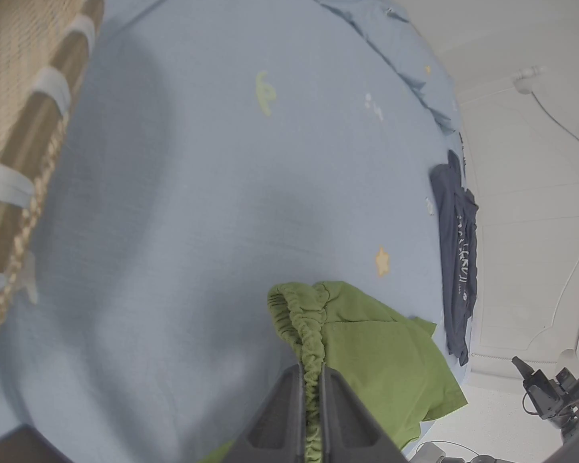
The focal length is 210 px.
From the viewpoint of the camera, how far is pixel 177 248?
123mm

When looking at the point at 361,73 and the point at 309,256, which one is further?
the point at 361,73

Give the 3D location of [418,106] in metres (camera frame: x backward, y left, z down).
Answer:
(-0.452, -0.328, -0.346)

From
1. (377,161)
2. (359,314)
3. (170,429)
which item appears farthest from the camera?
(377,161)

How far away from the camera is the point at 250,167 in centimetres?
16.0

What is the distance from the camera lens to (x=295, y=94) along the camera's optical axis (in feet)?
0.65

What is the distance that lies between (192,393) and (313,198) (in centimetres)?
18.3

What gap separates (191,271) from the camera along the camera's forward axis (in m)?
0.12

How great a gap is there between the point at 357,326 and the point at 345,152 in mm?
187

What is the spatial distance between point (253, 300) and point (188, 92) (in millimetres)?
165

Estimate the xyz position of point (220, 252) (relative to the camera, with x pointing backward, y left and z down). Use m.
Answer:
(-0.138, 0.047, 0.013)

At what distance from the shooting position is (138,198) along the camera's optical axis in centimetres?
11.4

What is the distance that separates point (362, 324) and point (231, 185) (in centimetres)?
16.0

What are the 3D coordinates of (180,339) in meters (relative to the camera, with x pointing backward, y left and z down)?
(-0.113, 0.071, 0.066)

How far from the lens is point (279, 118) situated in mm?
182

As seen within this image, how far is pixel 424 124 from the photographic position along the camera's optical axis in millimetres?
449

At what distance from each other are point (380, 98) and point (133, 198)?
0.39 m

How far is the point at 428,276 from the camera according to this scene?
332 millimetres

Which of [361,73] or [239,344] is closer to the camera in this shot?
[239,344]

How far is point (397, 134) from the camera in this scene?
32.7 cm

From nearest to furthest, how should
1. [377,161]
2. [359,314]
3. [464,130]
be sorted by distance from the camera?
1. [359,314]
2. [377,161]
3. [464,130]

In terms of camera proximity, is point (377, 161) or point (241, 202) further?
point (377, 161)

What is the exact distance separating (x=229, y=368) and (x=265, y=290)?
6.3 cm
